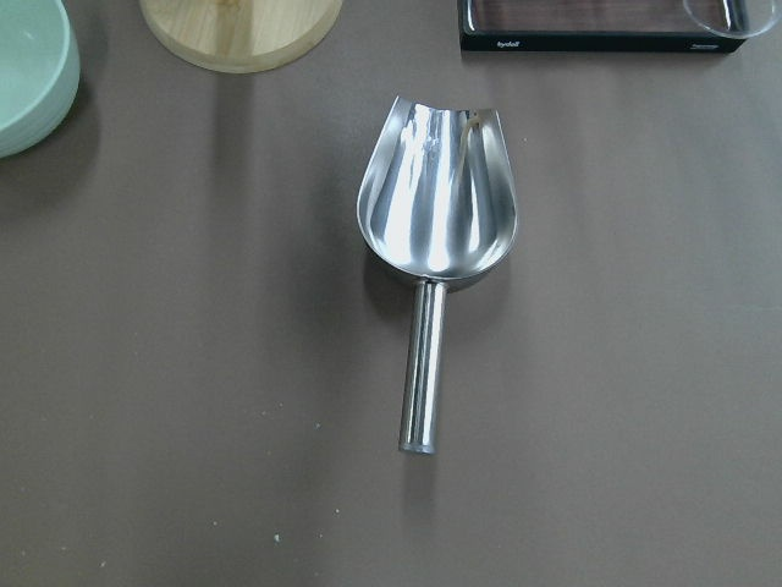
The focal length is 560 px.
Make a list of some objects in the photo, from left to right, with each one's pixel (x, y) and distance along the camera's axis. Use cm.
- light green bowl: [39, 56], 38.2 cm
- round wooden board: [224, 36], 39.6 cm
- metal scoop: [436, 198], 35.4 cm
- black tray: [484, 25], 40.3 cm

